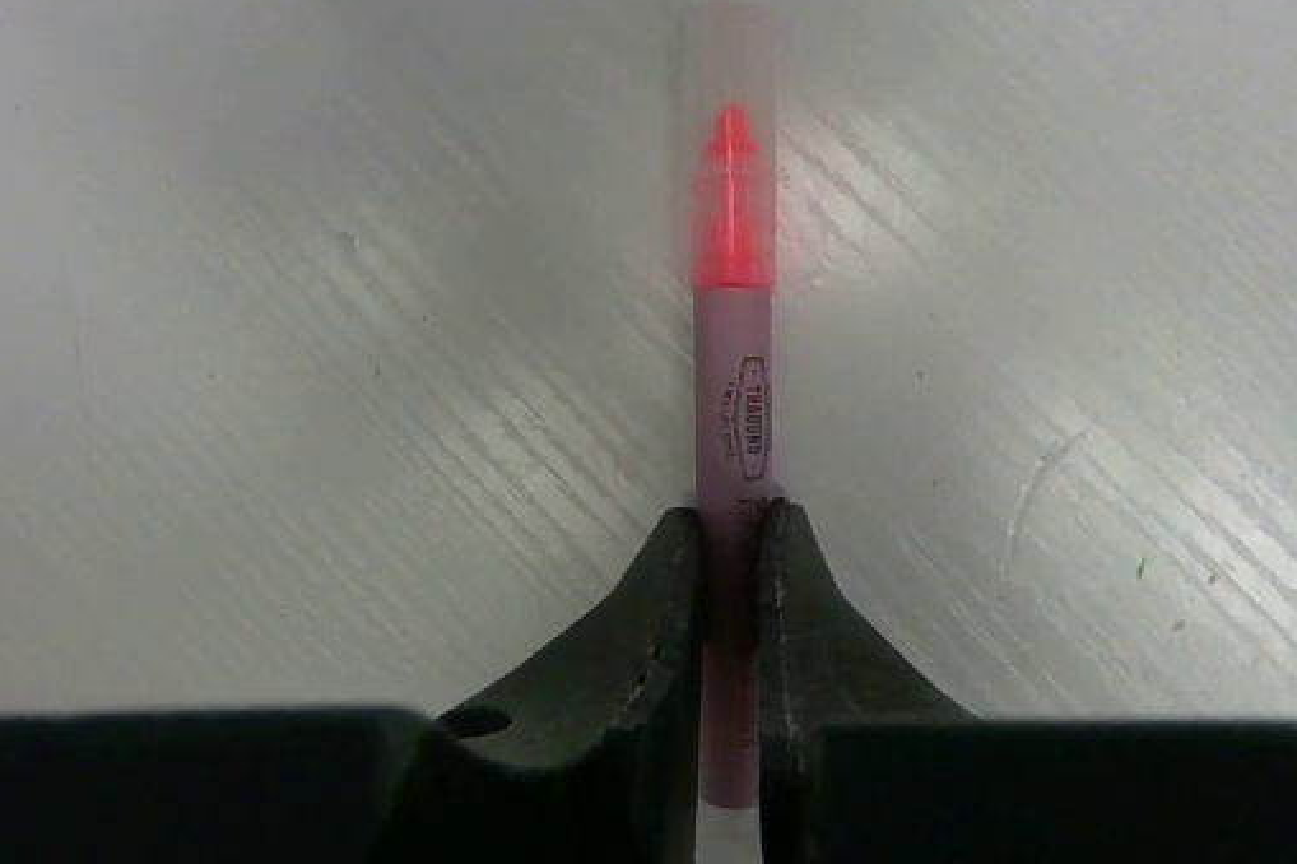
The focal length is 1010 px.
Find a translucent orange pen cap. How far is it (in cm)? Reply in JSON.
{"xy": [732, 36], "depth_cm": 14.3}
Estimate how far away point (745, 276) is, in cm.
14.0
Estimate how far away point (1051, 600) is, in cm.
14.8
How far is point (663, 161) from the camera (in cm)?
14.5
